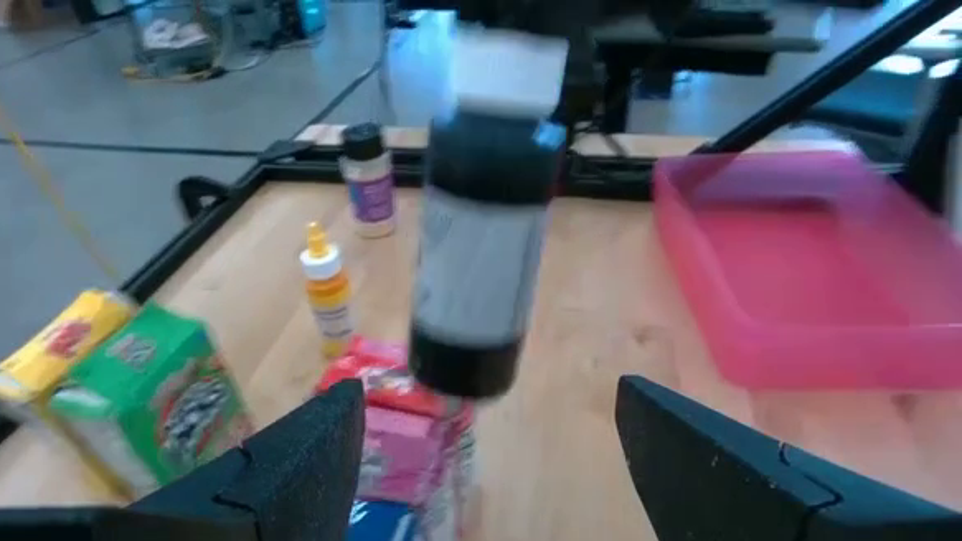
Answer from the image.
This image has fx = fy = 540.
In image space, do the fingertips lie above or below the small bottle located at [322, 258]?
below
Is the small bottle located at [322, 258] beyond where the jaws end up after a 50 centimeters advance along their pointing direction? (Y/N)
N
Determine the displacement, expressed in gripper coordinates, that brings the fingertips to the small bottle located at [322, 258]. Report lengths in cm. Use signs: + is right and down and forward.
-9.5, 4.6, 27.5
